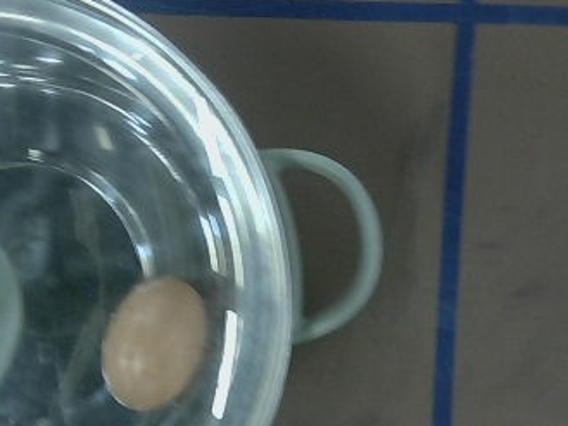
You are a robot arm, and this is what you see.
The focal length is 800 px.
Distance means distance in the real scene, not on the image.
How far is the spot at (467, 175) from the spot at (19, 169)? ~8.7 inches
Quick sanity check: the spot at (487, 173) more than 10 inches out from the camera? yes
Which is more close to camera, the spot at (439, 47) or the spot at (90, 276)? The spot at (90, 276) sits closer.
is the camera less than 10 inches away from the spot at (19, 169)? no
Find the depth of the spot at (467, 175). It's about 16.5 inches away.
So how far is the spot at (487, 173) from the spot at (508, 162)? My estimate is 0.5 inches.
